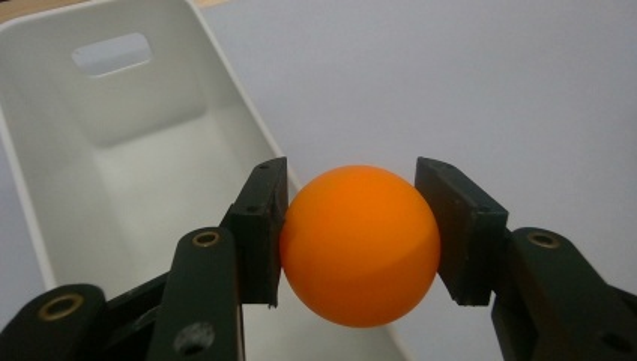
(1) How far is the surface at column 470, row 203 from me, looking through this camera? Measure in metres.
Solution: 0.076 meters
(2) Can you tell how far the surface at column 331, row 27 is from the camera? Measure in metres.
Solution: 0.321 meters
(3) At what distance from the camera does the surface at column 301, row 339 appear? Measure in metres.
Solution: 0.201 meters
(4) Which would the camera see as farther away: the surface at column 199, row 178 or the surface at column 565, row 51?
Solution: the surface at column 565, row 51
(5) Could you estimate how far the surface at column 361, row 276 is from the camera? Measure in metres.
Solution: 0.078 meters
(6) please estimate depth for the surface at column 317, row 133
Measure in metres.
Solution: 0.267 meters
